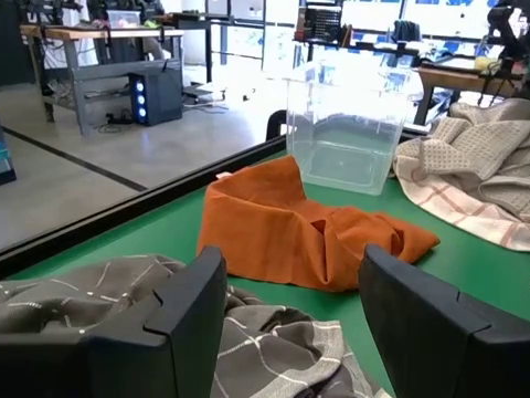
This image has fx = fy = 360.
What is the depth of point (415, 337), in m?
0.074
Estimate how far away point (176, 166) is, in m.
2.579
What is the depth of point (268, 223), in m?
0.342
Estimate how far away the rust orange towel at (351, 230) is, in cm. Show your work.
Physical span ~ 24.3 cm
Edges: (204, 207), (436, 244)
Span in the image = sqrt((436 - 204)**2 + (244 - 207)**2) = 235 px
Depth = focal length * physical span / span in the image = 360 * 24.3 / 235 = 37.2 cm
